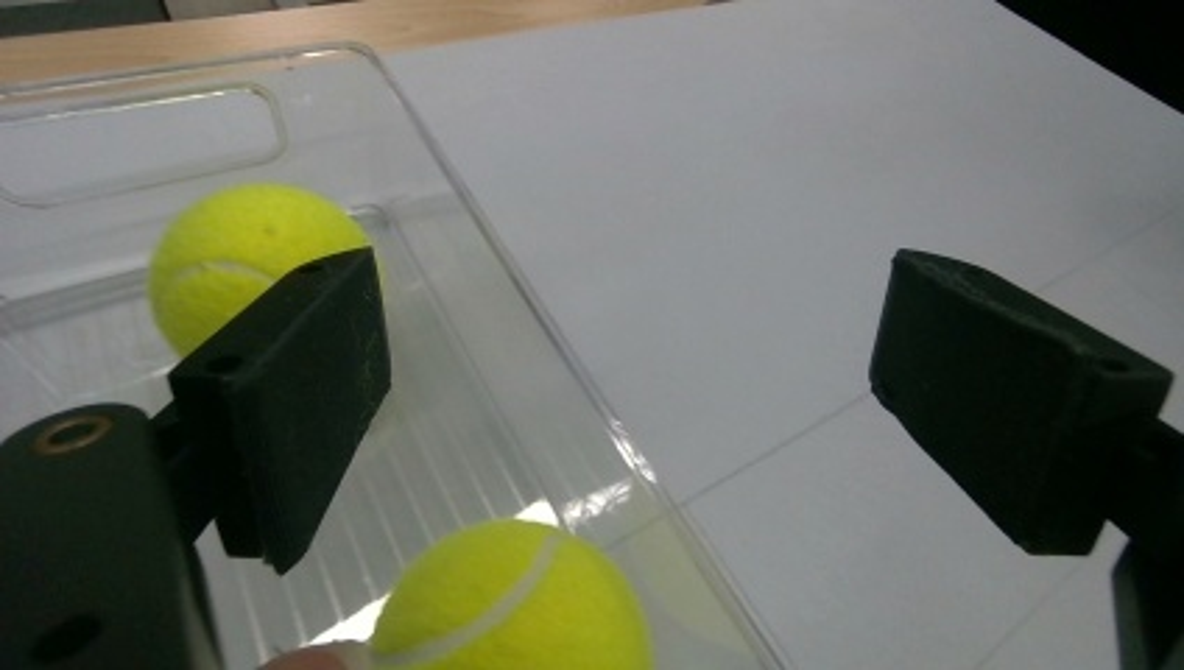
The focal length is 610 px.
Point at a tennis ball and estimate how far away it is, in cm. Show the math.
Position in the image: (258, 230)
Endpoints: (150, 303), (322, 198)
Apparent size = √((322 - 150)² + (303 - 198)²) = 202 px
True size ≈ 5.4 cm
Distance = focal length × true size / apparent size = 610 × 5.4 / 202 = 16.3 cm
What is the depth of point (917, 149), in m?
0.379
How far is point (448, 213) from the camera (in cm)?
27.6
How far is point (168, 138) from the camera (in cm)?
27.5
